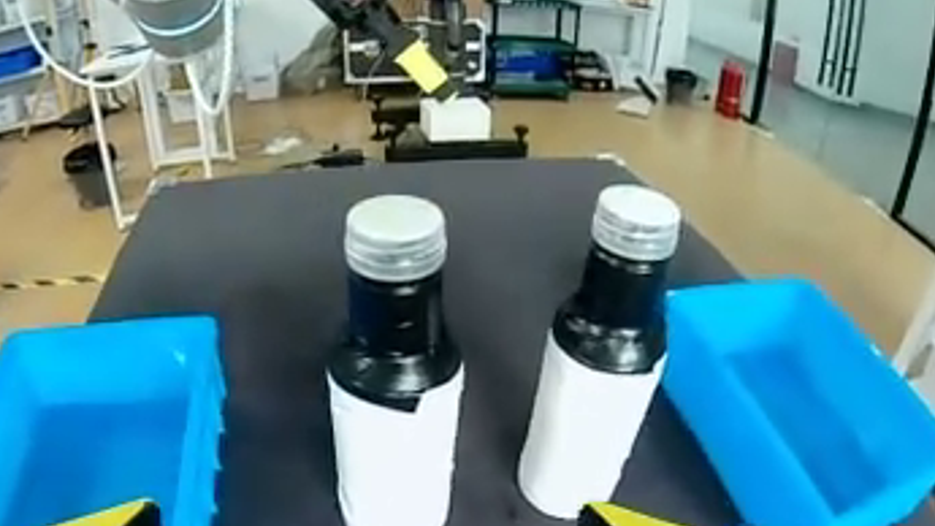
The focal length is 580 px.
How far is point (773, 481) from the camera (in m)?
0.283
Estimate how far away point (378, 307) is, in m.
0.226
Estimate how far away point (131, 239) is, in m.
0.617
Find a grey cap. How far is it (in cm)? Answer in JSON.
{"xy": [399, 239], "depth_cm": 21.0}
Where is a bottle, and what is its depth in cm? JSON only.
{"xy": [603, 361], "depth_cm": 25.9}
